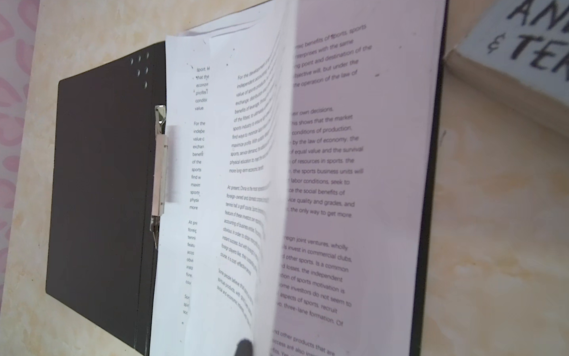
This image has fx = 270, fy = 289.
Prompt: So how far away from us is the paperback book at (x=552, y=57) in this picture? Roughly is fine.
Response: 13 cm from the camera.

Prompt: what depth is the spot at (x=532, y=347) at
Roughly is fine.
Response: It's 14 cm away.

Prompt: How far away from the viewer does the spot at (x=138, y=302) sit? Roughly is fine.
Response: Estimated at 26 cm.

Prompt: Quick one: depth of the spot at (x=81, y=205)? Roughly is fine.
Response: 33 cm, roughly.

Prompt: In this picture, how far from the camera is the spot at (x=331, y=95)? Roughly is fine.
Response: Approximately 19 cm.

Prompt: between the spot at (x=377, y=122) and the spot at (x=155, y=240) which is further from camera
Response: The more distant is the spot at (x=155, y=240).

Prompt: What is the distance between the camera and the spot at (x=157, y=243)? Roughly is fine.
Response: I'd estimate 25 cm.

